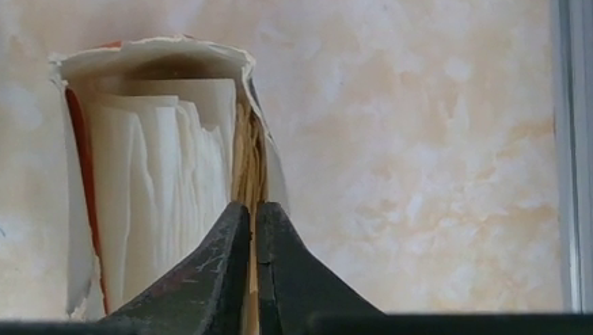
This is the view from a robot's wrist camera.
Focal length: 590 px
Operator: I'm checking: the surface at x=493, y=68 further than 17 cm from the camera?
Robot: Yep.
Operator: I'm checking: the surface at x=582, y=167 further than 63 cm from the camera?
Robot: Nope.
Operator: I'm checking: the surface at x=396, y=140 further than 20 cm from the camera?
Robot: Yep.
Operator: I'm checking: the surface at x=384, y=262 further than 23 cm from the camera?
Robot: Yep.
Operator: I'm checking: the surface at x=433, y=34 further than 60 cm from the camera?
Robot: Nope.
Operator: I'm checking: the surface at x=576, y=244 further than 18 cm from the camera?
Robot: Yep.
